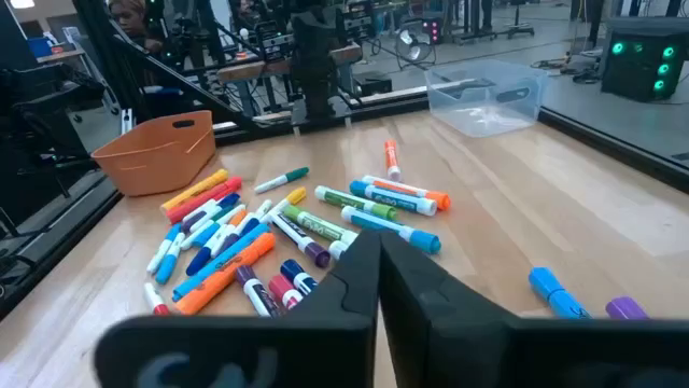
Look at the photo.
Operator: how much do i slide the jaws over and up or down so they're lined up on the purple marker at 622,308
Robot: 186 millimeters to the right, 106 millimeters down.
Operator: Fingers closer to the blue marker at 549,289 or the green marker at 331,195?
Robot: The blue marker.
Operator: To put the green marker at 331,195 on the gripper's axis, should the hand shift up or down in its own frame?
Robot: Down.
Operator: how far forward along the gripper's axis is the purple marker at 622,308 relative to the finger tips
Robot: Approx. 103 millimeters.
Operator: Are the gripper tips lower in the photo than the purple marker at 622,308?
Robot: No.
